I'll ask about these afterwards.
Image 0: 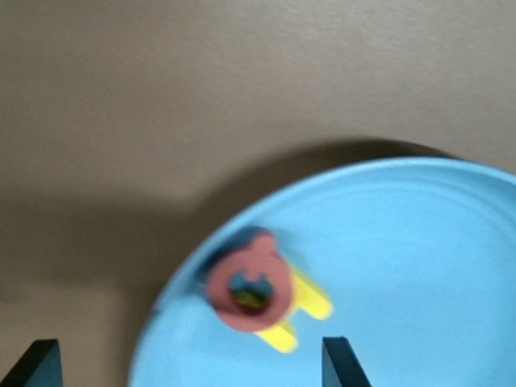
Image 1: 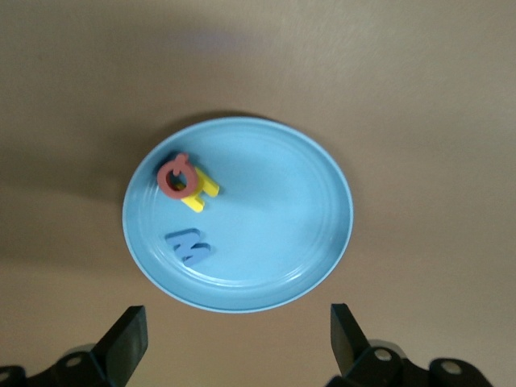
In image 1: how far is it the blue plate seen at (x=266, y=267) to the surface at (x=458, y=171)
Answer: 20.4 centimeters
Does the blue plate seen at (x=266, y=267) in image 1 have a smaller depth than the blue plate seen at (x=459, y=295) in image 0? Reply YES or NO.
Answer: NO
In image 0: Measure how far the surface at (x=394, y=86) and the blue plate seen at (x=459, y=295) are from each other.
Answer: 9.6 centimeters
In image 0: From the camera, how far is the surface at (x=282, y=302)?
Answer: 19.2 centimeters
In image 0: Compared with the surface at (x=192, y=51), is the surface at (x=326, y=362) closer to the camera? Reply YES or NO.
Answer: YES
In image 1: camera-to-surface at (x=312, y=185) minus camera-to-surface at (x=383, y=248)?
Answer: -4.6 centimeters
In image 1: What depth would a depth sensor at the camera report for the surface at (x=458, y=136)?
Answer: 27.1 centimeters
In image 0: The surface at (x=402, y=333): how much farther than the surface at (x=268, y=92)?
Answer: 4.5 centimeters
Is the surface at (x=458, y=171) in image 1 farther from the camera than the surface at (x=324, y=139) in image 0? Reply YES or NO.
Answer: YES
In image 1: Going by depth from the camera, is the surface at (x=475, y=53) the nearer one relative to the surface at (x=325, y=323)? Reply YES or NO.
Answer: YES
